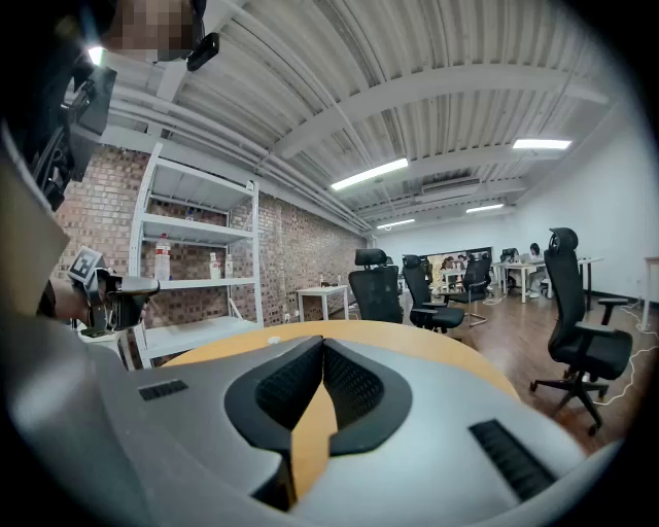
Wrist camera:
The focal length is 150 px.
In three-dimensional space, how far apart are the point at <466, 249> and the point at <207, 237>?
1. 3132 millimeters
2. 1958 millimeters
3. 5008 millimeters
3.
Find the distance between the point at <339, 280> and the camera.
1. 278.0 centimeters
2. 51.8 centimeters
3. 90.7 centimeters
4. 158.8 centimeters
1.
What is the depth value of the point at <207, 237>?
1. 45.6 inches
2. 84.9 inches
1.
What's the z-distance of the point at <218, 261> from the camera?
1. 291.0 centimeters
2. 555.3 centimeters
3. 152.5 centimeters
3.
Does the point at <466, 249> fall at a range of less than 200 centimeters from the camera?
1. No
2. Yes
1.
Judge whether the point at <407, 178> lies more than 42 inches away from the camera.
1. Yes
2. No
1.
